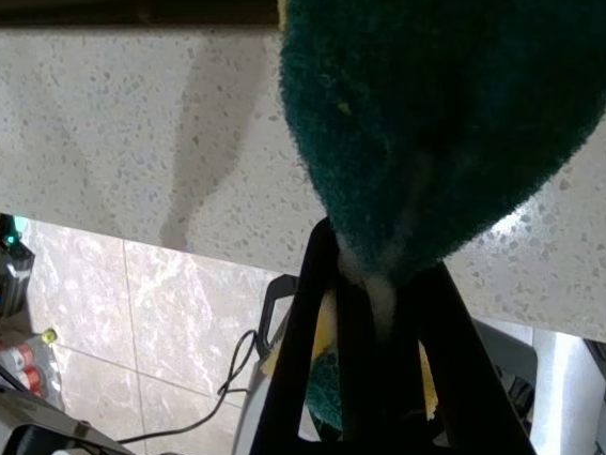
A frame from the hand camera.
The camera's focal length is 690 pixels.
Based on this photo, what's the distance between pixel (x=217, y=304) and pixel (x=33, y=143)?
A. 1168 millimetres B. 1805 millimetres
A

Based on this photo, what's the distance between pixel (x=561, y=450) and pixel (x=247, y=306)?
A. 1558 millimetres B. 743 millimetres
B

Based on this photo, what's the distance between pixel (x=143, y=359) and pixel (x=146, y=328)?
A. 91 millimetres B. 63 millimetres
A

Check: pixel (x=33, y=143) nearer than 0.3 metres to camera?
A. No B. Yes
A

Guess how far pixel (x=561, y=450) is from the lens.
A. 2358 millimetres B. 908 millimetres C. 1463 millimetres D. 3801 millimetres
B

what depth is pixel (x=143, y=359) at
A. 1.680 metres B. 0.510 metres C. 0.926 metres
A

